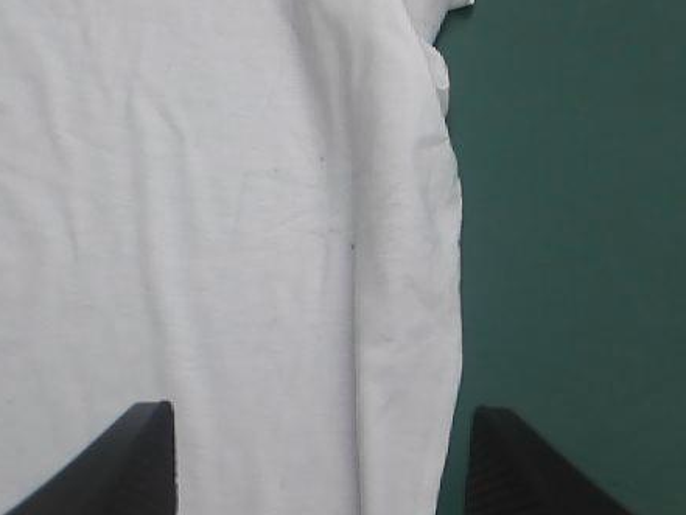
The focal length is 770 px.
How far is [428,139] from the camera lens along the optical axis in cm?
40.8

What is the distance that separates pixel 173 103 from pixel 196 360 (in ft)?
0.481

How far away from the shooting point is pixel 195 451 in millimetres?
375

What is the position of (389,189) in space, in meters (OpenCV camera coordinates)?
(0.024, -0.036, 0.404)

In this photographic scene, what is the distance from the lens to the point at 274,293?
1.287ft

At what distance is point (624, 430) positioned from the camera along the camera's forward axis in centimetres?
36.3

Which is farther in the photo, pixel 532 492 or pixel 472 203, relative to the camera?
pixel 472 203

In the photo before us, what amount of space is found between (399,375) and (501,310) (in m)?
0.060

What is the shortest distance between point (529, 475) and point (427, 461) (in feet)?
0.920

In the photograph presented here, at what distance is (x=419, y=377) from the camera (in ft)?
1.239

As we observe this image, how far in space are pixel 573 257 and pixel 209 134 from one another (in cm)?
20.2

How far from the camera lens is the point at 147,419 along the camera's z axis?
110 mm

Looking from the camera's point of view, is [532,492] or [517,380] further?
[517,380]

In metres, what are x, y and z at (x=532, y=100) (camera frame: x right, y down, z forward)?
(0.100, -0.083, 0.410)

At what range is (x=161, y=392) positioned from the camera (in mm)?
384

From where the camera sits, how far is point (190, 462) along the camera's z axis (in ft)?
1.228

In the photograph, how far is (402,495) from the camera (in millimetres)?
364

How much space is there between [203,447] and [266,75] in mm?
203

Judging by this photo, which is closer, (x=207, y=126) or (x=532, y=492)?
(x=532, y=492)

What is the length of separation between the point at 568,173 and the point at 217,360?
7.94 inches

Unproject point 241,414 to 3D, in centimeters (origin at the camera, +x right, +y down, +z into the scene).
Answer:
(-4.9, 7.6, 37.1)
